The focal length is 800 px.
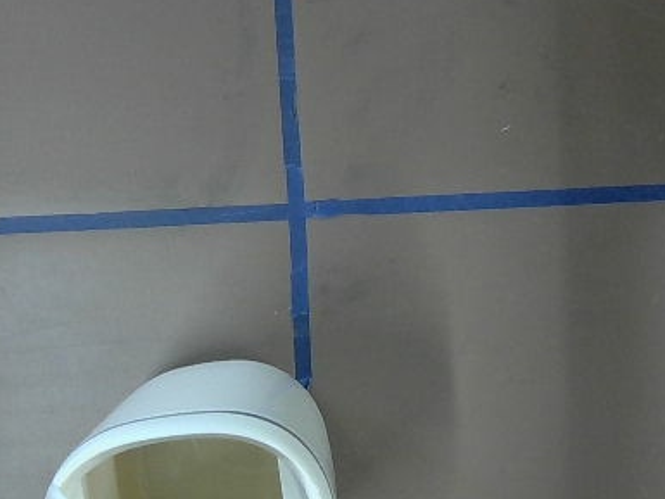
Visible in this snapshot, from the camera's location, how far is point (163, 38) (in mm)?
453

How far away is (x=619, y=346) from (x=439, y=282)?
0.116 meters

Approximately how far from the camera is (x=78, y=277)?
47.0 cm

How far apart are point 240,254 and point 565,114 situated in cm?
20.6

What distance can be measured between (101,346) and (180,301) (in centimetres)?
5.4

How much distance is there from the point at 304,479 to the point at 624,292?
0.239 meters

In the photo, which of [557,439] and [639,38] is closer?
[639,38]

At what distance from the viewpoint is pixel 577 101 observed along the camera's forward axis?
1.504 ft

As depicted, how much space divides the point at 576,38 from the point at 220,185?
0.221 metres

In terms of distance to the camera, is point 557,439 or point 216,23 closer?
point 216,23

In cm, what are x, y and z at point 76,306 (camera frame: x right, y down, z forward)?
(-15.0, 3.3, 47.2)

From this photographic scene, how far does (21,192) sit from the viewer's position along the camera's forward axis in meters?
0.463

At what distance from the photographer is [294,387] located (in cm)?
44.2

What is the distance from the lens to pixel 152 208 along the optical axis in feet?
1.526

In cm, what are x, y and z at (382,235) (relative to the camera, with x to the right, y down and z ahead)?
(2.9, -0.8, 46.8)

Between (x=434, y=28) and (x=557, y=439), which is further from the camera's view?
(x=557, y=439)

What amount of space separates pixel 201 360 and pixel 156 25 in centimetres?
19.5

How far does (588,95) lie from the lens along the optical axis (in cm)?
45.8

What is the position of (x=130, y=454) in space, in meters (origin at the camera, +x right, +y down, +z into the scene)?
(-0.118, 0.120, 0.470)

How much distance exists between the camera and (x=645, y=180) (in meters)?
0.465

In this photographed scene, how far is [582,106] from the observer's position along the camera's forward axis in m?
0.459
